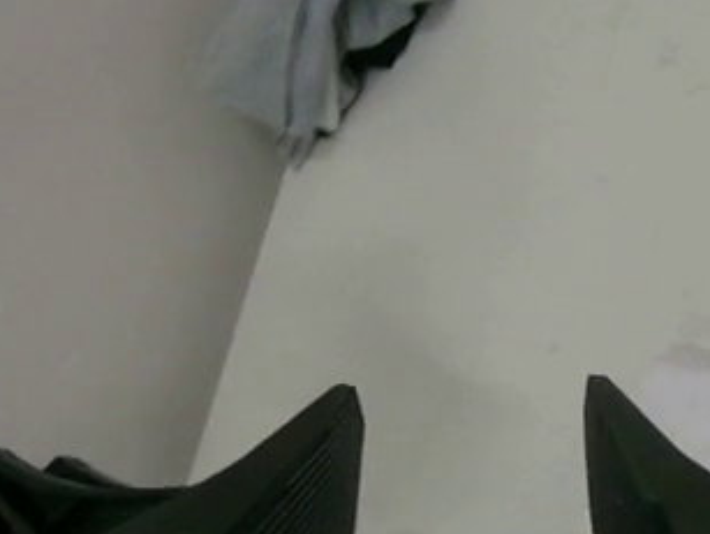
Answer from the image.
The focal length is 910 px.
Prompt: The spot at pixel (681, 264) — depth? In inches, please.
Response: Looks like 14.8 inches.

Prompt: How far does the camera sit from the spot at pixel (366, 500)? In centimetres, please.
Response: Roughly 52.7 centimetres from the viewpoint.

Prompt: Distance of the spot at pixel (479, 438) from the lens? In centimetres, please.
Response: 45.5 centimetres from the camera.

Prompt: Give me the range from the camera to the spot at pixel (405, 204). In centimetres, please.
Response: The camera is 59.7 centimetres from the spot at pixel (405, 204).

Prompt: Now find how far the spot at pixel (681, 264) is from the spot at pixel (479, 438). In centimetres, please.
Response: Estimated: 14.1 centimetres.

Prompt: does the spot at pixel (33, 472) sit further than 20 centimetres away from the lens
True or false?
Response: true

